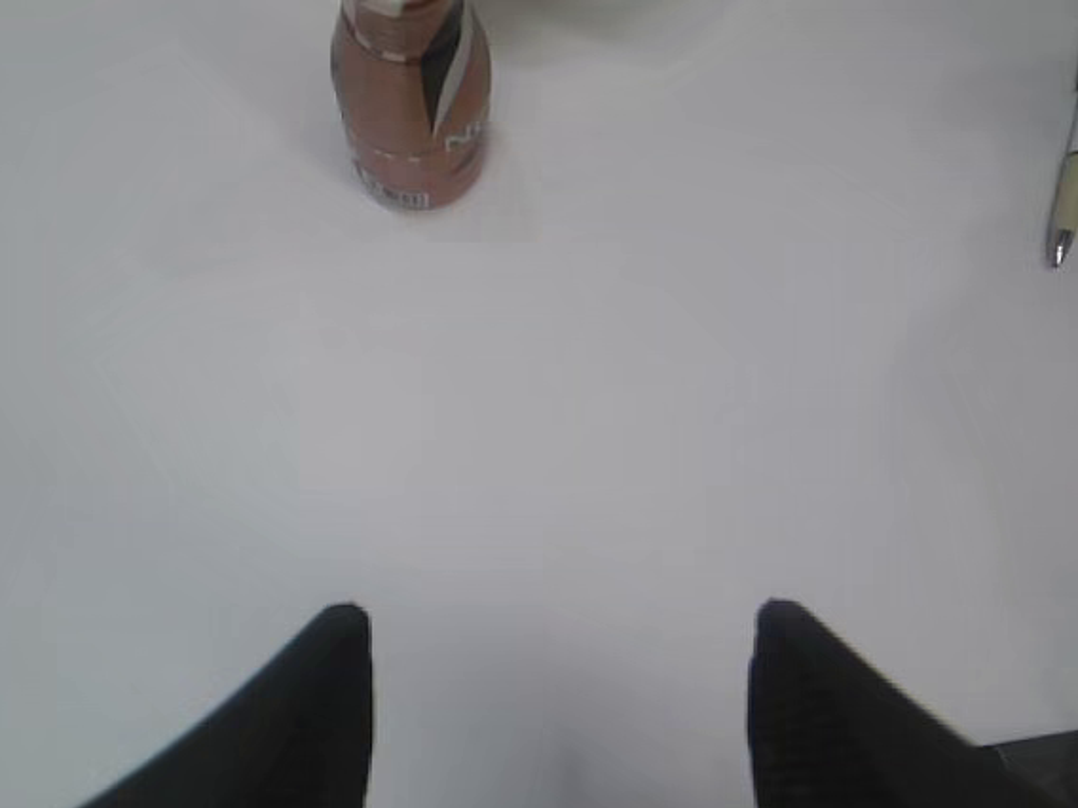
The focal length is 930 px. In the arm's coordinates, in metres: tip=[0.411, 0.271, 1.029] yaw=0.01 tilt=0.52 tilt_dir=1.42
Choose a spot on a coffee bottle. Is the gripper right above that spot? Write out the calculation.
Coffee bottle: pixel (410, 57)
Where the gripper would land: (494, 597)
Error right in the image ≈ -0.032 m
Error up in the image ≈ 0.172 m
Image right, in the arm's axes = (cos(yaw), sin(yaw)) = (cos(0.01), sin(0.01)) = (1.000, 0.010)
Image up, in the arm's axes = (-sin(yaw), cos(yaw)) = (-0.010, 1.000)
Move = error right × image right + error up × image up = -0.032 × (1.000, 0.010) + 0.172 × (-0.010, 1.000) = (-0.034, 0.172) m
Target = tip + move = (0.411, 0.271) + (-0.034, 0.172) = (0.377, 0.443) m
Length of the move = √((-0.034)² + 0.172²) = 0.175 m
Lined up (within 0.02 m)? 0.175 ≥ 0.02, so no
